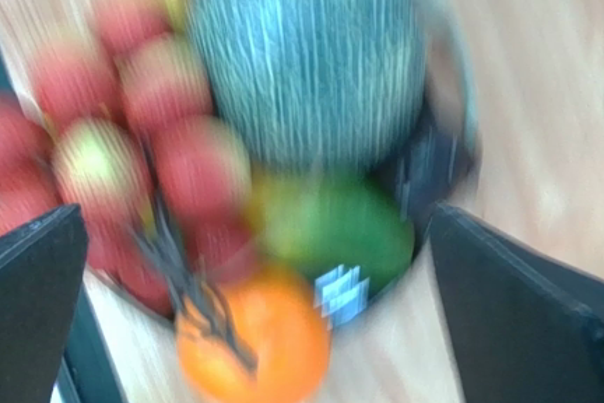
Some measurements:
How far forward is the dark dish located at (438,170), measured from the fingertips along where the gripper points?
98mm more.
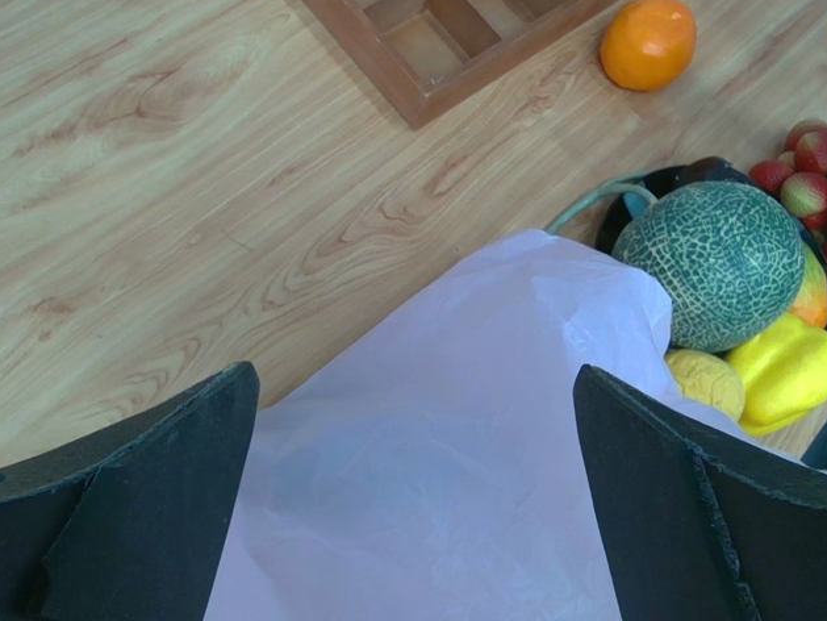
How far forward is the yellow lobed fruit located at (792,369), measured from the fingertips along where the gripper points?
135mm more.
